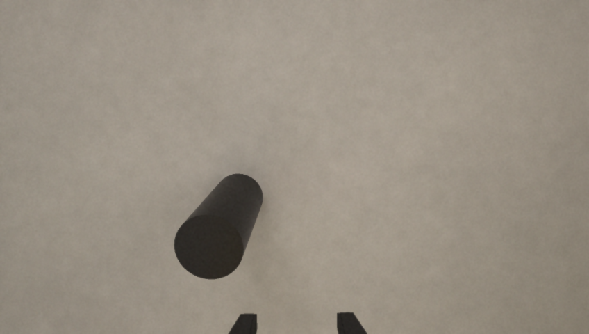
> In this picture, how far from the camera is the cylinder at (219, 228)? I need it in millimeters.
150 millimeters
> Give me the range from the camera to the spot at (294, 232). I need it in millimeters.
226 millimeters
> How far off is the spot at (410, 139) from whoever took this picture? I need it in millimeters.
210 millimeters
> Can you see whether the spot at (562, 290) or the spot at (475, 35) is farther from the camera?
the spot at (562, 290)
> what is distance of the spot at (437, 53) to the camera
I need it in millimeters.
198 millimeters
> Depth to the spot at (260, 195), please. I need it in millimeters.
213 millimeters
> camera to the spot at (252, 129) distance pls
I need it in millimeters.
211 millimeters
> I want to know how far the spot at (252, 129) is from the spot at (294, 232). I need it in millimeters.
72 millimeters
